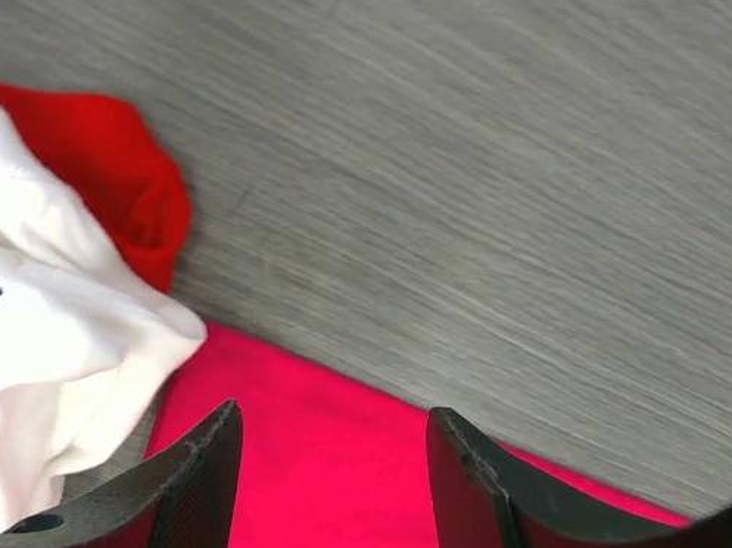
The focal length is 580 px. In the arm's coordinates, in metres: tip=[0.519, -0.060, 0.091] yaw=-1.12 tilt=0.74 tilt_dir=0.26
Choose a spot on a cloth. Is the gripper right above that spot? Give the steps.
Cloth: at (12, 397)
Where the gripper would land: (307, 367)
Gap right in the picture ≈ -0.087 m
Gap up in the picture ≈ 0.003 m
Picture right, in the arm's axes = (cos(yaw), sin(yaw)) = (cos(-1.12), sin(-1.12)) = (0.436, -0.900)
Picture up, in the arm's axes = (-sin(yaw), cos(yaw)) = (0.900, 0.436)
Move = gap right × picture right + gap up × picture up = -0.087 × (0.436, -0.900) + 0.003 × (0.900, 0.436) = (-0.035, 0.080) m
Target = tip + move = (0.519, -0.060) + (-0.035, 0.080) = (0.484, 0.020) m
Length of the move = √((-0.035)² + 0.080²) = 0.087 m
Lined up (within 0.02 m)? 0.087 ≥ 0.02, so no
